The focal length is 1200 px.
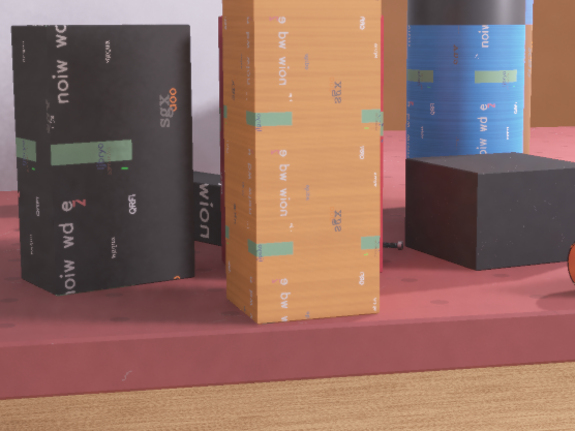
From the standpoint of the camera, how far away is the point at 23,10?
111.8 centimetres

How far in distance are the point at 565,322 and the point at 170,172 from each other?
0.25 meters

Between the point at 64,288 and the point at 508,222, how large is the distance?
28.2cm

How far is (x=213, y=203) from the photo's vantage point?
2.796ft

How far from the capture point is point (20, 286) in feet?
2.39

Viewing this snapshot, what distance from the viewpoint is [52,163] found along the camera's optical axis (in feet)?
2.26

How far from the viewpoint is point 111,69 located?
2.297 ft

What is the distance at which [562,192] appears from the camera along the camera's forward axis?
2.555 feet

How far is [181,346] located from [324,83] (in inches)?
6.12

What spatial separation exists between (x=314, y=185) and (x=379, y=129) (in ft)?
0.15

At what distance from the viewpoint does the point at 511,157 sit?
2.737 feet

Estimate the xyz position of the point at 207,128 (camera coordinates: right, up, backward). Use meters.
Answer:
(-0.079, 0.085, -1.173)

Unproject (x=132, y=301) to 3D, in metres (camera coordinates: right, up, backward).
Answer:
(-0.089, -0.049, -0.688)

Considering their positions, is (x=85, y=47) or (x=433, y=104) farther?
(x=433, y=104)

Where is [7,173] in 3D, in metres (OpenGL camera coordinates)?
(-0.265, 0.040, -1.138)

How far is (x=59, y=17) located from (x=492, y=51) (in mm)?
457

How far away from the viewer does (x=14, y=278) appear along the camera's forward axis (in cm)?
75.1

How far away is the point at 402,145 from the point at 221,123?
2.575 feet

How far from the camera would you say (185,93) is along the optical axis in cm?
72.9
